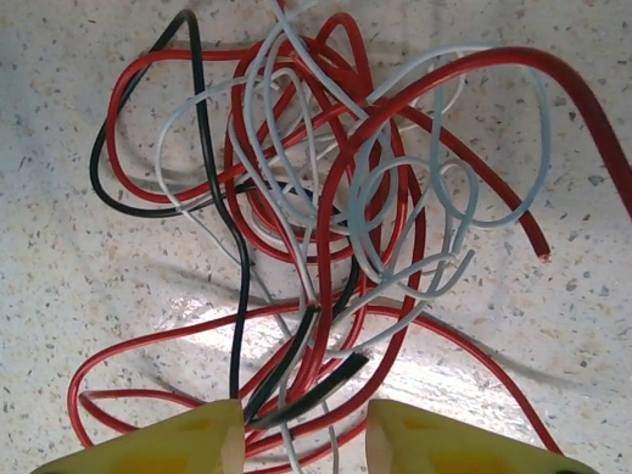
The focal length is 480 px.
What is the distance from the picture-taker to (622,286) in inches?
6.05

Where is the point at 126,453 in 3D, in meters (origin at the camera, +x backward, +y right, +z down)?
(-0.069, -0.028, 0.032)

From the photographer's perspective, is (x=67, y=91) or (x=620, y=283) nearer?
(x=620, y=283)

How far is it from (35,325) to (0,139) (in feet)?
0.27

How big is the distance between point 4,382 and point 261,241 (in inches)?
6.08

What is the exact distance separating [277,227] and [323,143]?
3.3 centimetres

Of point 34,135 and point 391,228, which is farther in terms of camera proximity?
point 34,135

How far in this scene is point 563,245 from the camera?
15.5cm

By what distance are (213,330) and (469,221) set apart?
0.354 ft

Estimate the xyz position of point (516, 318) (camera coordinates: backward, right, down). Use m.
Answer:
(-0.162, 0.068, 0.028)

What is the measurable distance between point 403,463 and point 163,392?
156mm

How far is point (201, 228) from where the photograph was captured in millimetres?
180

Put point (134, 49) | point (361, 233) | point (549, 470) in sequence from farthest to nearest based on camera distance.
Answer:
1. point (134, 49)
2. point (361, 233)
3. point (549, 470)

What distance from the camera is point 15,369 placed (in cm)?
21.6

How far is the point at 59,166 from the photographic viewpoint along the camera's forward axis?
0.624ft

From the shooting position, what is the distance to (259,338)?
185 millimetres

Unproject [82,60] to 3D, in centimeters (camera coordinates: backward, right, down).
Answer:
(-17.9, -9.0, -6.8)

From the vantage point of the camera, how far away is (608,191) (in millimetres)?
149

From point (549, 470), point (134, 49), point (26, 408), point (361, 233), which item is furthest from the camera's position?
point (26, 408)

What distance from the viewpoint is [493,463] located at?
0.07 metres

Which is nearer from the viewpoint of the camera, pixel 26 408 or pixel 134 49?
pixel 134 49

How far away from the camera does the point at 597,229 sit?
5.99 inches

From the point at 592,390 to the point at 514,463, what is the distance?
11.8cm
